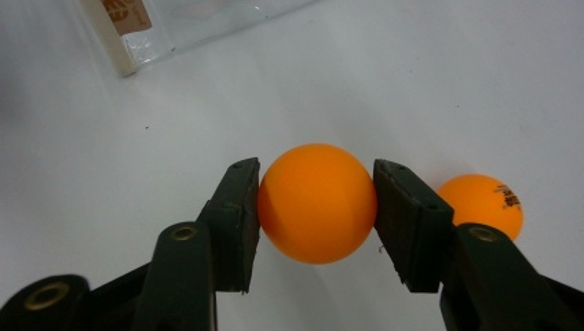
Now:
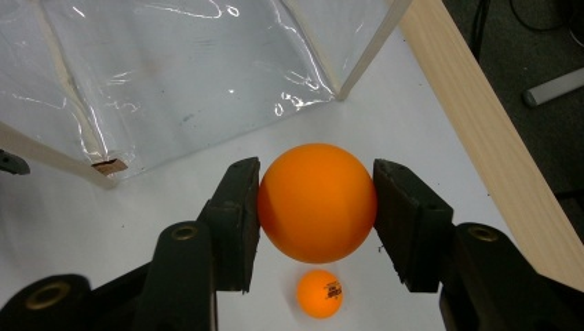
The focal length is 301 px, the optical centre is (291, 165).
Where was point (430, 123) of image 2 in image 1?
out of view
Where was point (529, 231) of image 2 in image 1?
out of view
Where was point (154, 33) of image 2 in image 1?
out of view
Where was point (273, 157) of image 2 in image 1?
[360, 31]
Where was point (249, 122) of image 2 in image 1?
out of view
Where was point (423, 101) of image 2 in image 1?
out of view
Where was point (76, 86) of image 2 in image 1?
out of view
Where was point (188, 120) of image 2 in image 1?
out of view
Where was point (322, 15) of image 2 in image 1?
out of view
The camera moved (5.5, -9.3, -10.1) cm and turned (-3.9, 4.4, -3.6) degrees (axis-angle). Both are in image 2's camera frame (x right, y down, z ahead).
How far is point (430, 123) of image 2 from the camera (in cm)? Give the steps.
In image 1: out of view, so can't triangulate
Estimated depth ≈ 33.1 cm
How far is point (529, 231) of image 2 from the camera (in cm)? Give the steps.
In image 1: out of view, so can't triangulate
Estimated depth ≈ 34.3 cm
